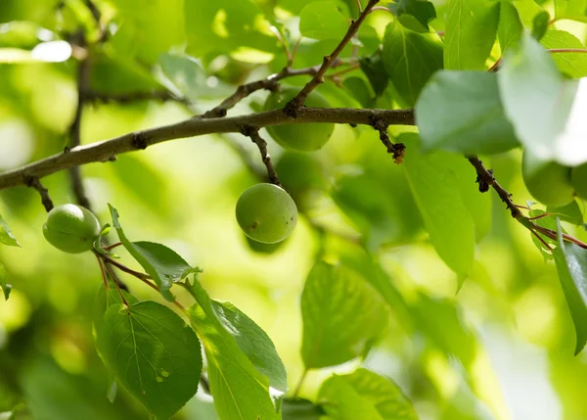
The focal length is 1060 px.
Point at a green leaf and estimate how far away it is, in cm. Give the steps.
Location: (441, 206)
Edges: (414, 134), (467, 274)
Size in the image = √((467 − 414)² + (274 − 134)²) = 150 px
True size ≈ 6.9 cm
Distance = focal length × true size / size in the image = 1060 × 6.9 / 150 = 48.8 cm
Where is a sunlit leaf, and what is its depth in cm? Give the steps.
Location: (338, 316)
Edges: (332, 365), (344, 267)
Size in the image = √((344 − 332)² + (365 − 267)²) = 99 px
True size ≈ 5.0 cm
Distance = focal length × true size / size in the image = 1060 × 5.0 / 99 = 53.5 cm
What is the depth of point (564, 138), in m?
0.32
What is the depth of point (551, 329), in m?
0.78
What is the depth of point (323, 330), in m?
0.54
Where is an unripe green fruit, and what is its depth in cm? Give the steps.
Location: (299, 131)
Edges: (274, 92), (320, 148)
Size in the image = √((320 − 274)² + (148 − 92)²) = 72 px
True size ≈ 3.3 cm
Distance = focal length × true size / size in the image = 1060 × 3.3 / 72 = 48.6 cm
